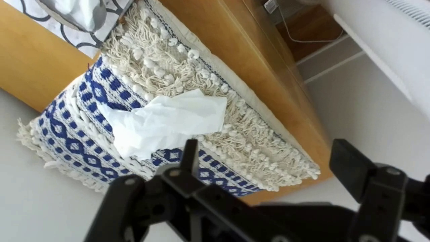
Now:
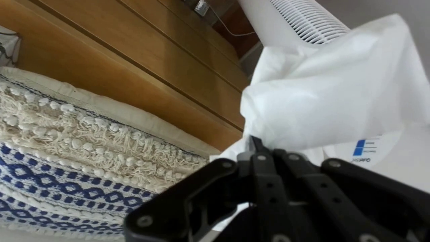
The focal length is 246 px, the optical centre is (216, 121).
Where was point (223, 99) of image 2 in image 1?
[298, 94]
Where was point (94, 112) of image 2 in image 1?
[210, 67]
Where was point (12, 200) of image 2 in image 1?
[91, 143]
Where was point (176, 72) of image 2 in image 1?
[268, 54]
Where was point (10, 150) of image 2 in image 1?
[118, 87]
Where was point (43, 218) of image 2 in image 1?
[111, 170]
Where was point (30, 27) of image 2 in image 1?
out of view
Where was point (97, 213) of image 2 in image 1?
hidden
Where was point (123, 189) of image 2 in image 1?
[203, 158]
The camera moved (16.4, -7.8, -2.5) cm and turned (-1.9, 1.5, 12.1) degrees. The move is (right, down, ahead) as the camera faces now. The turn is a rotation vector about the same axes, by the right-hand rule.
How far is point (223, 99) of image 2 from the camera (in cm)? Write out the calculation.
Same point in image 1: (298, 94)
Lens distortion: small
With the camera's turn undone = (298, 94) rotated by (1.9, -1.5, -12.1) degrees = (283, 70)
Parallax in x = 283 − 223 = 60 px
Pixels from centre = 283 − 216 = 67 px
Depth = (focal length × move right − pixels from centre × move ahead) / parallax = (246 × 16.4 − 67 × (-2.5)) / 60 = (4034.4 − (-167.5)) / 60 = 4201.9 / 60 = 70.0 cm
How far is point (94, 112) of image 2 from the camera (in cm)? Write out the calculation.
Same point in image 1: (210, 67)
Lens distortion: small
With the camera's turn undone = (210, 67) rotated by (1.9, -1.5, -12.1) degrees = (191, 62)
Parallax in x = 191 − 94 = 97 px
Pixels from centre = 191 − 216 = -25 px
Depth = (focal length × move right − pixels from centre × move ahead) / parallax = (246 × 16.4 − (-25) × (-2.5)) / 97 = (4034.4 − 62.5) / 97 = 3971.9 / 97 = 40.9 cm
